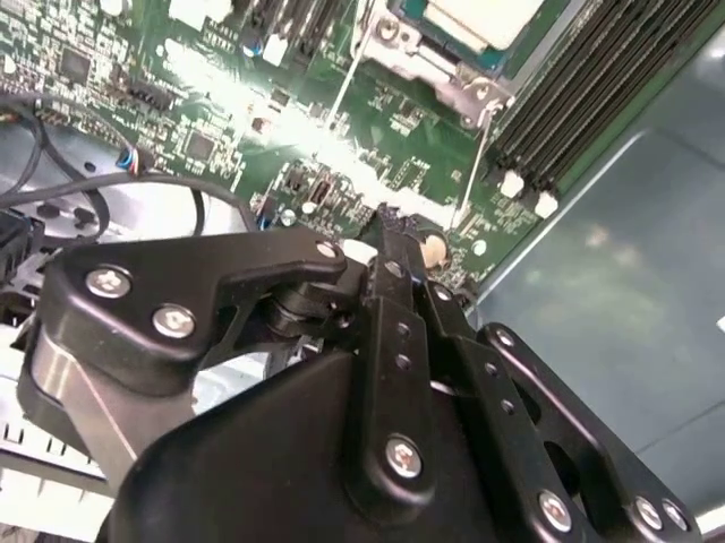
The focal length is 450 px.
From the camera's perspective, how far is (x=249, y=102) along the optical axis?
19.7 centimetres

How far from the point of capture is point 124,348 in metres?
0.063

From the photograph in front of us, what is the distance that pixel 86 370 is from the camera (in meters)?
0.066

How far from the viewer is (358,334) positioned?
3.78 inches

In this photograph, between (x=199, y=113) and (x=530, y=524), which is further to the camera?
(x=199, y=113)

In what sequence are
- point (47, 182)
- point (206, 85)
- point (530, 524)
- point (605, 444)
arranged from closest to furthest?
1. point (530, 524)
2. point (605, 444)
3. point (206, 85)
4. point (47, 182)

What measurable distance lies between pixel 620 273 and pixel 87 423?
0.178m

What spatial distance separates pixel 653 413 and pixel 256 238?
128mm

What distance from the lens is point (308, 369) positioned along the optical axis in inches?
3.13

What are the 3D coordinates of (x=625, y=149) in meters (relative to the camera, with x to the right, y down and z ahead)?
(0.118, -0.053, 0.197)

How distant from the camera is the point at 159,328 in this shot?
6.6 cm

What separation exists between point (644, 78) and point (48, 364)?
0.225 m

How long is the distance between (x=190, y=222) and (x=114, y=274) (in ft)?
0.611

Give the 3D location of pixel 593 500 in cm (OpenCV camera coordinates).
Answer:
(4.6, 4.6, 8.8)

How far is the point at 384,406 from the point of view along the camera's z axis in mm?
70

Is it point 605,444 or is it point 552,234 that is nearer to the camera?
point 605,444

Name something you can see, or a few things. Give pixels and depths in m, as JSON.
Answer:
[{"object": "silvery cpu cover", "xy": [436, 62], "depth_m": 0.180}]

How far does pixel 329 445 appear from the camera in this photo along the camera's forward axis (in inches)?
2.63
